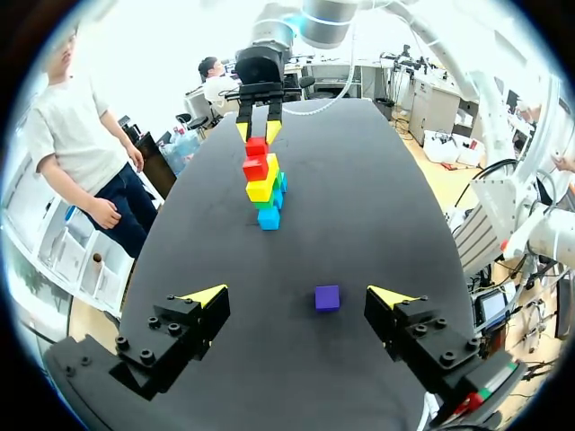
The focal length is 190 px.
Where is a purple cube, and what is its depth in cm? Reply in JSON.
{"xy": [328, 297], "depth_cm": 22.7}
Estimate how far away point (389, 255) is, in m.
0.277
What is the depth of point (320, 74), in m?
2.189
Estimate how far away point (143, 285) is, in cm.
29.1
